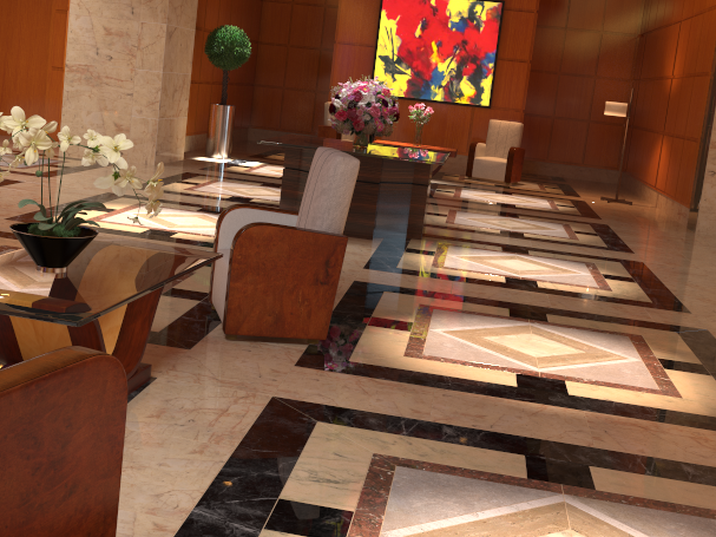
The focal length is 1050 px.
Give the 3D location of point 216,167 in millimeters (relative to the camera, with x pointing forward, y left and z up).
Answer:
(13968, 1910, 1369)

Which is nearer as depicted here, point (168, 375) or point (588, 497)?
point (588, 497)

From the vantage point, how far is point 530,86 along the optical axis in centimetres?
1920

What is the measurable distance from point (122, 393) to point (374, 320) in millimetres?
3407

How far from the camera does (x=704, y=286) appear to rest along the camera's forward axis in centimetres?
867

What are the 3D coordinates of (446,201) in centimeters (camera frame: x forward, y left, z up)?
(1294, -108, 83)

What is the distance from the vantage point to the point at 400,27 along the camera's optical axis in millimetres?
17082

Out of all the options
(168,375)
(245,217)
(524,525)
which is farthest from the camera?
(245,217)

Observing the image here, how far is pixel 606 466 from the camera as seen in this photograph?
13.3 ft

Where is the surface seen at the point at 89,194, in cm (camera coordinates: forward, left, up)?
(985, 257, 71)

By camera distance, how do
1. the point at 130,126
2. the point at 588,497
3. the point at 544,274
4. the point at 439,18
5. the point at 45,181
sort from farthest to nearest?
1. the point at 439,18
2. the point at 130,126
3. the point at 45,181
4. the point at 544,274
5. the point at 588,497

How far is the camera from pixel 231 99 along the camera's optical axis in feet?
59.6

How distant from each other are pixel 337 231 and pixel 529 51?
493 inches

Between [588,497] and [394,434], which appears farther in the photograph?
[394,434]

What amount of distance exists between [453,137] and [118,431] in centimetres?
1505

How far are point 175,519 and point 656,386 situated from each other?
3004mm

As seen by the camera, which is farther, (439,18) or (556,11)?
(556,11)

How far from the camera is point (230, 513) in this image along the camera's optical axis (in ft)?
10.4

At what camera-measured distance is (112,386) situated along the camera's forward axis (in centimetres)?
262

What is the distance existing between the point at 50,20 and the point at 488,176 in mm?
7029

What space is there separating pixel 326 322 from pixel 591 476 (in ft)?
5.65

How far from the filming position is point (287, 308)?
5.17 m

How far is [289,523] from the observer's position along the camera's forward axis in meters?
3.17
